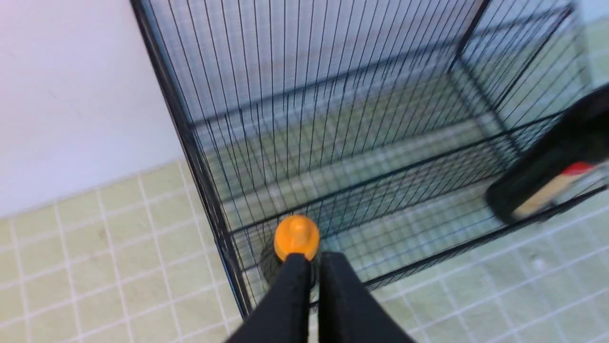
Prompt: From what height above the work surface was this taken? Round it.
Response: Approximately 48 cm

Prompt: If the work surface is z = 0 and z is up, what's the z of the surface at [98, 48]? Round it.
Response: Approximately 21 cm

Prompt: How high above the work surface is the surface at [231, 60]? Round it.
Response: Approximately 15 cm

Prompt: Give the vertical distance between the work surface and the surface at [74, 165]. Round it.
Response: Approximately 6 cm

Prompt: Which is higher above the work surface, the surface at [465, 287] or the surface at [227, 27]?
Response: The surface at [227, 27]

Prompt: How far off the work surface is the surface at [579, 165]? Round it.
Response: Approximately 18 cm

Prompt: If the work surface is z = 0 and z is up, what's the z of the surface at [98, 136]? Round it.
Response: Approximately 9 cm

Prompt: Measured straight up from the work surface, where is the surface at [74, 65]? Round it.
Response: Approximately 20 cm

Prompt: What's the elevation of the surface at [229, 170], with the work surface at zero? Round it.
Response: Approximately 0 cm

